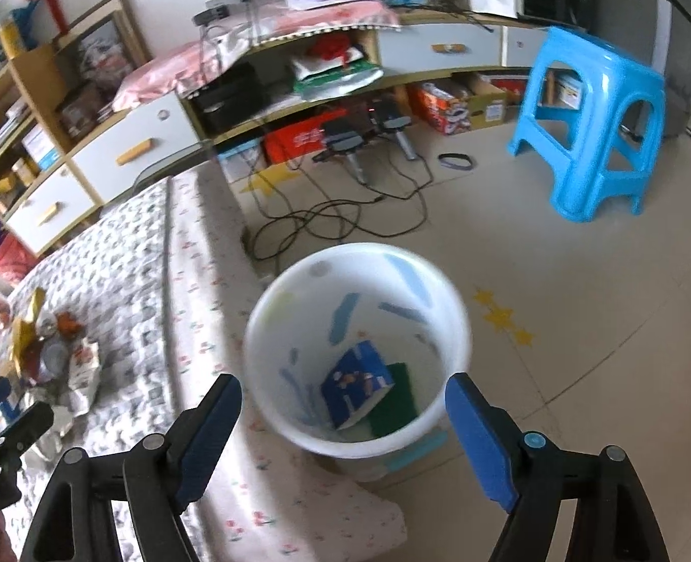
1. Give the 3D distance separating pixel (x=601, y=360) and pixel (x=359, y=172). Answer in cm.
around 73.0 cm
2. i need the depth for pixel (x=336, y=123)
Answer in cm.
around 81.3 cm
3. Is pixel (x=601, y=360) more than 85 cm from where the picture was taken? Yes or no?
no
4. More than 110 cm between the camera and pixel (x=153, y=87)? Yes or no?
no
